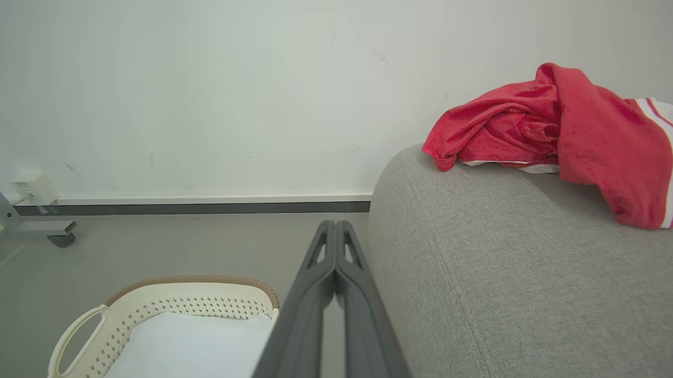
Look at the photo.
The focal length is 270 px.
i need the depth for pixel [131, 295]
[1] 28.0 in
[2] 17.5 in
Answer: 2
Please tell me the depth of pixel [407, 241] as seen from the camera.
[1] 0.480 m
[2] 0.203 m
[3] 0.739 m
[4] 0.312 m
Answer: 4
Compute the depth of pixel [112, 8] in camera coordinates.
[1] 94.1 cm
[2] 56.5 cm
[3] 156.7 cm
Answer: 2
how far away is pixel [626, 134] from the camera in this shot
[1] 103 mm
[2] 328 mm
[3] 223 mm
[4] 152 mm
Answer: 3
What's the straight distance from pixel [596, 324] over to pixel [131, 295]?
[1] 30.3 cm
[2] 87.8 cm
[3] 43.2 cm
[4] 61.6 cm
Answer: 4
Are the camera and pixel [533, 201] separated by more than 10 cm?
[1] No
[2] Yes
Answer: 2
